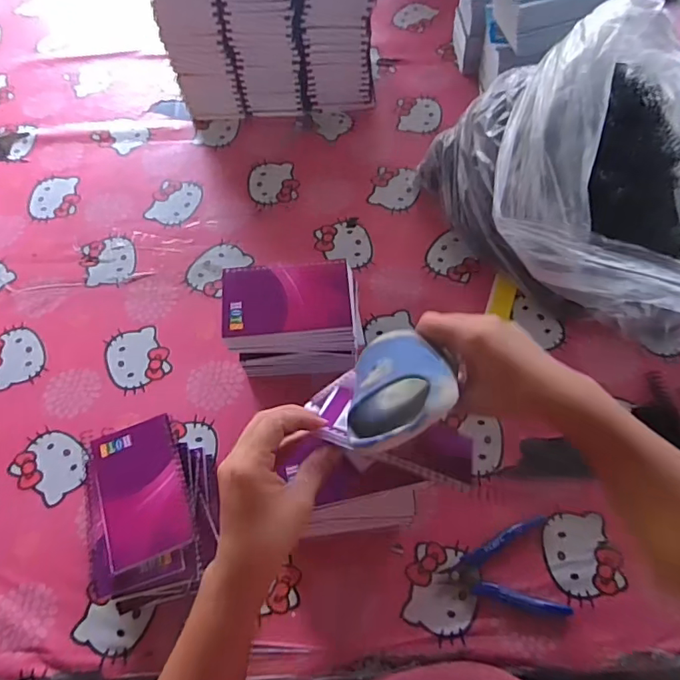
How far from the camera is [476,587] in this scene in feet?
1.577

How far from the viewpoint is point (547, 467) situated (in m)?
0.514

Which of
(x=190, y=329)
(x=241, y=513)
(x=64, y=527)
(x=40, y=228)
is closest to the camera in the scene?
(x=241, y=513)

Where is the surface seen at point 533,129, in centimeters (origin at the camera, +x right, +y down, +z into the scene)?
(20.9, -22.8, 52.6)

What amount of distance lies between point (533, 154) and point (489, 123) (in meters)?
0.084

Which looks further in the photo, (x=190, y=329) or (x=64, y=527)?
(x=190, y=329)

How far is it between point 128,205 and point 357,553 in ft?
1.837

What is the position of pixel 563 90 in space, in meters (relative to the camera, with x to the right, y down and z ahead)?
(0.231, -0.257, 0.499)

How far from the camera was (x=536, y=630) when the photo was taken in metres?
0.462

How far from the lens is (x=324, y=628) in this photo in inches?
18.88

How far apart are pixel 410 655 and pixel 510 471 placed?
0.660ft

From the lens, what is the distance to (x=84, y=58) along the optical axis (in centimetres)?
88.9

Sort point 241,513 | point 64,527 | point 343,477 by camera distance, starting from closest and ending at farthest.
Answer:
1. point 241,513
2. point 343,477
3. point 64,527

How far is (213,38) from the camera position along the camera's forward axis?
2.219ft

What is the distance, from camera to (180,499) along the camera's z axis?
47.8cm

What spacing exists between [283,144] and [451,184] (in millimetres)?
278

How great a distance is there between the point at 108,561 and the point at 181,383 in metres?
0.203

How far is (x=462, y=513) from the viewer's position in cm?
51.6

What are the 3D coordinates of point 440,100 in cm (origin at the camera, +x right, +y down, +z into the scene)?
(16.1, -38.5, 78.2)

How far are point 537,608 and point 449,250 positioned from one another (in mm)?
420

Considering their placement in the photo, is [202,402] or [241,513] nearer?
[241,513]

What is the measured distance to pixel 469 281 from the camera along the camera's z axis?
2.085 ft
